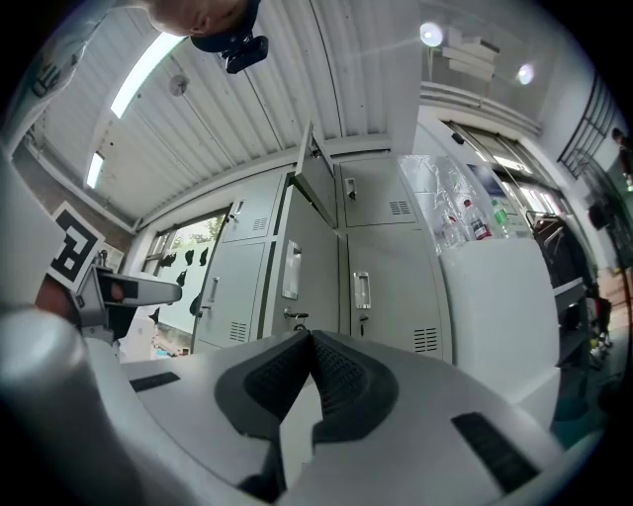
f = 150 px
Input: Let me know whether pixel (225, 168) is farther from the camera than 11 feet.
Output: no
Input: Out of pixel (220, 160) and pixel (266, 181), which is closer in?
Output: pixel (266, 181)
Input: Where along the depth axis is pixel (202, 271), counting from the camera?
Output: approx. 5.3 feet
Input: Distance of pixel (306, 120) from camera < 2 feet?
Output: no
Input: Please report the distance between the lens and pixel (432, 354).
Output: approx. 0.9 feet
Input: How far away from the viewer does pixel (372, 292) sit?
Output: approx. 1.3 feet
